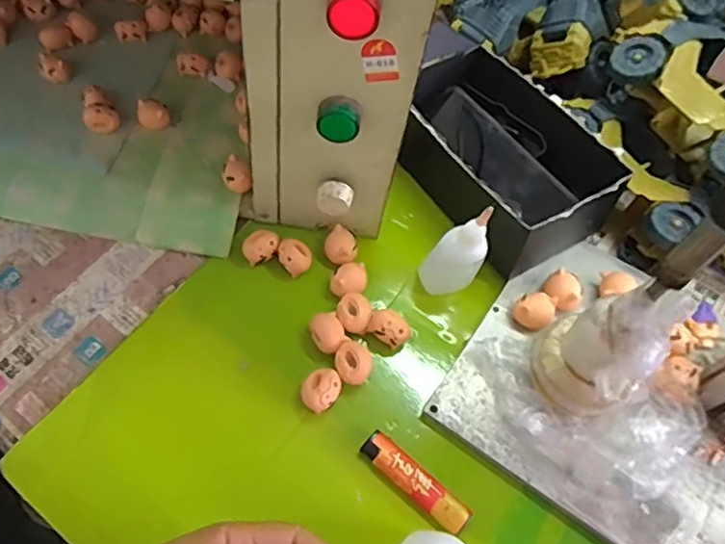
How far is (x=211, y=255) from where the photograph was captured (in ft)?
1.590

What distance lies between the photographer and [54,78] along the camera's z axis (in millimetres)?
545

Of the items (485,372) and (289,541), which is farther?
(485,372)

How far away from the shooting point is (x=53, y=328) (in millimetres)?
443

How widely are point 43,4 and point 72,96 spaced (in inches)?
5.72

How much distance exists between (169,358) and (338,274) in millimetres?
142

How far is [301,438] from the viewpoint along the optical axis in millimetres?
423

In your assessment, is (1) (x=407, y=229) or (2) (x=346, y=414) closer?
(2) (x=346, y=414)

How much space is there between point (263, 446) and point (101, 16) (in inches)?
19.13

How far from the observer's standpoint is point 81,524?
0.383 m

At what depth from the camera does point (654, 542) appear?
0.410 metres

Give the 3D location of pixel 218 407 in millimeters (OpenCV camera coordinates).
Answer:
(-105, 98, 428)

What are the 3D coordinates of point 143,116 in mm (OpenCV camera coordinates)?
(-201, -143, 528)

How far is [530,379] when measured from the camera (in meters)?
0.447

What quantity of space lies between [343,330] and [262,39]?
211 millimetres

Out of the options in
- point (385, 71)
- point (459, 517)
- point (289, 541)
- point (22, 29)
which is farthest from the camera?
point (22, 29)

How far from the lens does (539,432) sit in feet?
1.404

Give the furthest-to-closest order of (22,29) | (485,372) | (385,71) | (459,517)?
(22,29) → (485,372) → (459,517) → (385,71)

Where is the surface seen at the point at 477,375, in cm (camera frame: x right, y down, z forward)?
(8.2, 7.5, 45.1)

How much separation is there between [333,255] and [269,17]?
200 mm

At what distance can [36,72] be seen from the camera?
547 mm

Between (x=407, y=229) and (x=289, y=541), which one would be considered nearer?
(x=289, y=541)

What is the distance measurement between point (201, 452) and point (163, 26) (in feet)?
1.413
